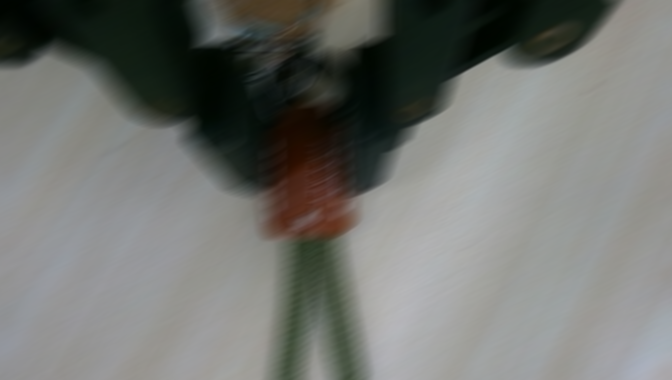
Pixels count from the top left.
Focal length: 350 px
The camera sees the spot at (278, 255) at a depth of 10.8 cm.
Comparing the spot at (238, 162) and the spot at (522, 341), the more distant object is the spot at (522, 341).
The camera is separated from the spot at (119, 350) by 10.5 cm.
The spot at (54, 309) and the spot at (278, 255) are 7.2 cm apart.
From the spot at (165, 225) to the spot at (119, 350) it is 4.0 cm.
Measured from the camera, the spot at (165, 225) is 10.9 cm away.
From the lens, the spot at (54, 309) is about 10.6 cm away.
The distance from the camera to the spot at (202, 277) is 10.7 cm.
